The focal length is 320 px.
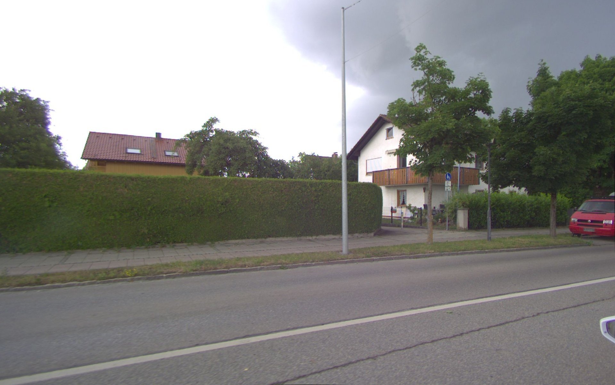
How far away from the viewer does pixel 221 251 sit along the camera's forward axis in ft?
29.6

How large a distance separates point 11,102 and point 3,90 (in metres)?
0.83

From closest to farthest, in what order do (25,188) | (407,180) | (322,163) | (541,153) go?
(25,188) → (541,153) → (407,180) → (322,163)

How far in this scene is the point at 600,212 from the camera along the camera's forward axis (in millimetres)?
14756

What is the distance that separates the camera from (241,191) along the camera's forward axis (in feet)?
34.5

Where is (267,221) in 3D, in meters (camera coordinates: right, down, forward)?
(-1.48, 0.90, 11.17)

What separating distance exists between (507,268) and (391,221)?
13968 millimetres

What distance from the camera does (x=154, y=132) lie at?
32915mm

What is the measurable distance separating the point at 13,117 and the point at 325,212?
12815 mm

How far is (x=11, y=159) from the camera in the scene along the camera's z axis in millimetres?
10911

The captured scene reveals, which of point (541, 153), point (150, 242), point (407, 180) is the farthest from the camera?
point (407, 180)

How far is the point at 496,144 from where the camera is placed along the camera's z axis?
1345 centimetres

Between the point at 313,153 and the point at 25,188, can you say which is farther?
the point at 313,153

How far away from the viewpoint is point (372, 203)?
13483 millimetres

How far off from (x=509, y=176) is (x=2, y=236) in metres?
16.7

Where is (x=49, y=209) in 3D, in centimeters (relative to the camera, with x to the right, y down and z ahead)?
(-661, 35, 801)

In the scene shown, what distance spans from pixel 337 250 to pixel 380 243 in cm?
183

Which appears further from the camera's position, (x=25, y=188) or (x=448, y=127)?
(x=448, y=127)

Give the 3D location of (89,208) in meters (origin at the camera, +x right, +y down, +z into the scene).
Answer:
(-5.82, 0.33, 8.35)

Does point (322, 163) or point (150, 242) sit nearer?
point (150, 242)

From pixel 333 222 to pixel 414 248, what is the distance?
355cm

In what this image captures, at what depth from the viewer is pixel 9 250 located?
8.02 meters

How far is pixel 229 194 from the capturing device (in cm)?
1026
